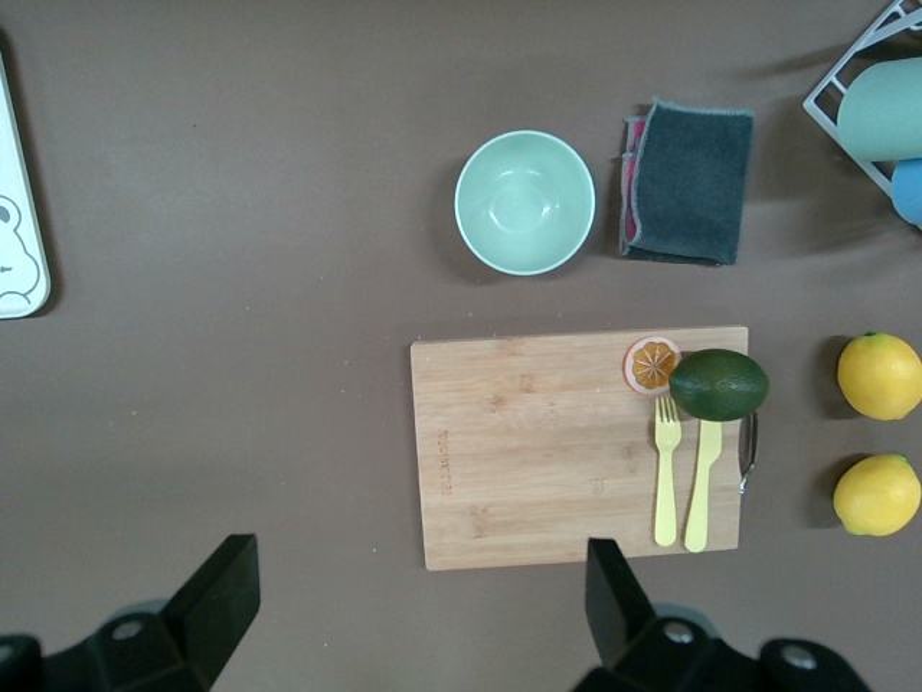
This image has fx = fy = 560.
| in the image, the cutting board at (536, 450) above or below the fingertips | Above. |
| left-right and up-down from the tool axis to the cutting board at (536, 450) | Right 0.09 m; down 0.09 m. |
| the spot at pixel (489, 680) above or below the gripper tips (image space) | Below. |
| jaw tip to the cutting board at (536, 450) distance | 0.40 m. |
